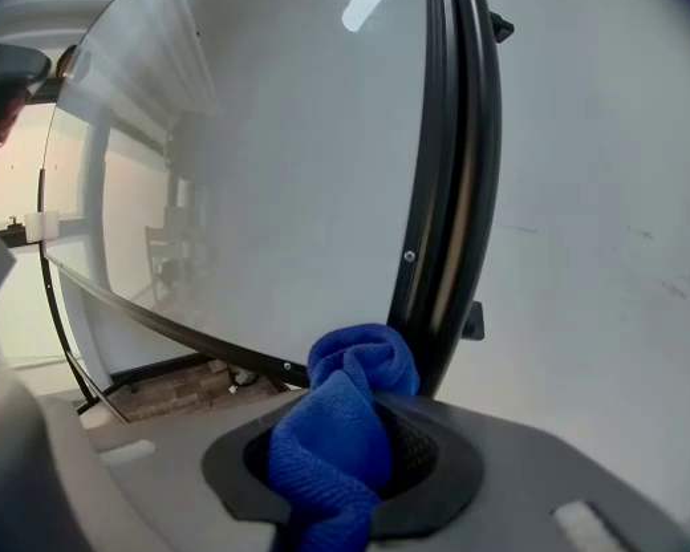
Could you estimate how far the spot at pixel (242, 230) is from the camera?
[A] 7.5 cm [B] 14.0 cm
B
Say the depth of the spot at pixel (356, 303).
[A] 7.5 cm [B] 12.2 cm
B
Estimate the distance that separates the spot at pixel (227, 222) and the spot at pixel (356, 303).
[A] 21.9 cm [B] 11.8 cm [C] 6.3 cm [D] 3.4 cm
B
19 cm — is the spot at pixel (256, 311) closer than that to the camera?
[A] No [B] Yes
B
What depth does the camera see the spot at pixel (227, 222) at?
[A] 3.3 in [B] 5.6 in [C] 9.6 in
B
